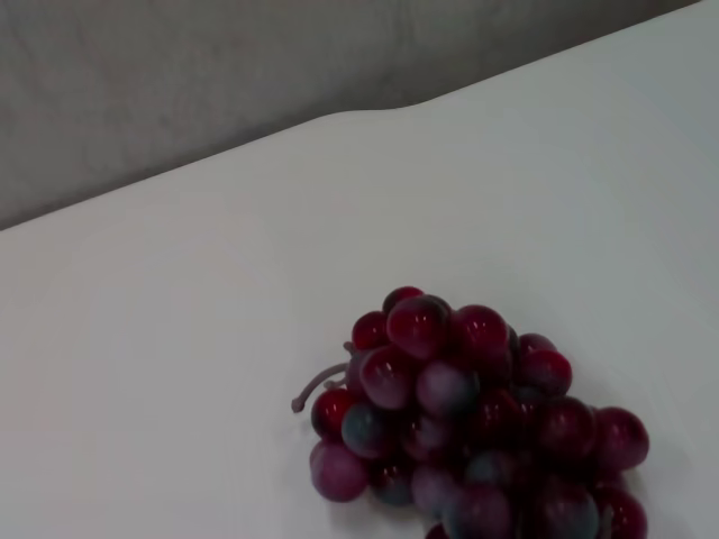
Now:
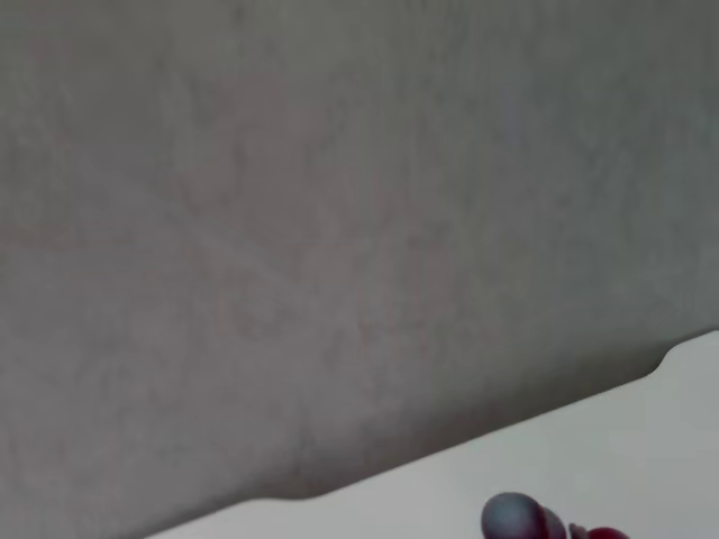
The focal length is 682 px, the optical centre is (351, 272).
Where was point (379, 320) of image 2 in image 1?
out of view
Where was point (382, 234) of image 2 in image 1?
out of view
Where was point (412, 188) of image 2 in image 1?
out of view
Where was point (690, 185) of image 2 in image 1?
out of view
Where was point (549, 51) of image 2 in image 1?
out of view
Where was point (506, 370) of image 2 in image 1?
out of view
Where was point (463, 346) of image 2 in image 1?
out of view
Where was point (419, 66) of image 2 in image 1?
out of view
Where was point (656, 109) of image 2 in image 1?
out of view
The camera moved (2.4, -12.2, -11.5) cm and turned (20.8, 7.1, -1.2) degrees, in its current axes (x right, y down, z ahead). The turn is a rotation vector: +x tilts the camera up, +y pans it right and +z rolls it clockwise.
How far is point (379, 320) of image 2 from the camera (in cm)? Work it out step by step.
Same point in image 1: out of view, so can't triangulate
Depth by eye ≈ 48.7 cm
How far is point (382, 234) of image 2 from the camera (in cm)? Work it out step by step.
Same point in image 1: out of view, so can't triangulate
Depth by eye ≈ 46.0 cm
